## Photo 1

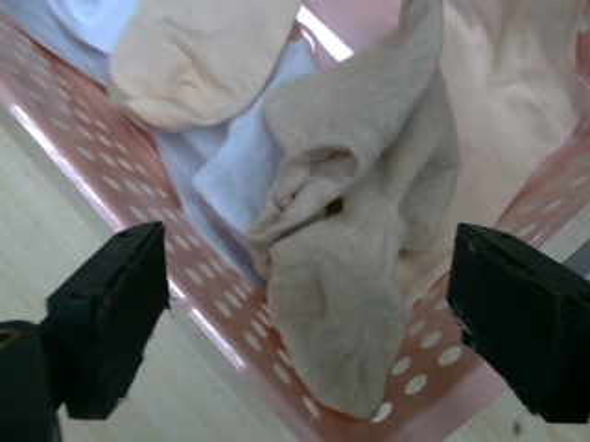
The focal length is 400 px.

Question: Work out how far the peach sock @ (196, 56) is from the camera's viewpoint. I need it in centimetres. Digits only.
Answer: 18.7

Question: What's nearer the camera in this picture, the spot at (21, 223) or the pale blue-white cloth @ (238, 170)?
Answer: pale blue-white cloth @ (238, 170)

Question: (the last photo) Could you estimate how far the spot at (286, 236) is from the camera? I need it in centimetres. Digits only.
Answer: 15.0

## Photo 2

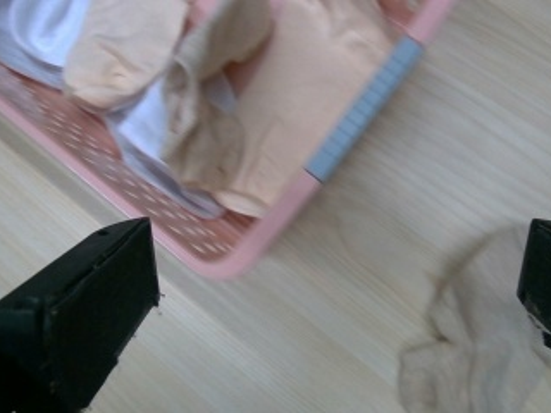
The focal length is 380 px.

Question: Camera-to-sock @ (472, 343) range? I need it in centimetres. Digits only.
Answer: 22.1

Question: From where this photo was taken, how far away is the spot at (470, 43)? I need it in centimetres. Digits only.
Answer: 24.6

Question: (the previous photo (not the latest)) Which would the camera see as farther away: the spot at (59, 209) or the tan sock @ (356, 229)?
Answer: spot at (59, 209)

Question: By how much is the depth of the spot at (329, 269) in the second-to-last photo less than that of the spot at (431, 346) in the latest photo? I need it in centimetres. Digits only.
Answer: 8.2

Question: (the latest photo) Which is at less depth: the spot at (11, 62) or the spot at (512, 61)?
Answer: spot at (512, 61)

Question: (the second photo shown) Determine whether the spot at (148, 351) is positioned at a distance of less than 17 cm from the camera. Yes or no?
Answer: No

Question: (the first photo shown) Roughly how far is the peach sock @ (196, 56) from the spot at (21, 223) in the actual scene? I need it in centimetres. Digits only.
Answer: 13.3

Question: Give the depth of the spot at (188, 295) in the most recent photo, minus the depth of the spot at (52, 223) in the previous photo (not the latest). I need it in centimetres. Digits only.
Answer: 4.4

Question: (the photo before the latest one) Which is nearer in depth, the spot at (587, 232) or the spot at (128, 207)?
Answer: spot at (128, 207)

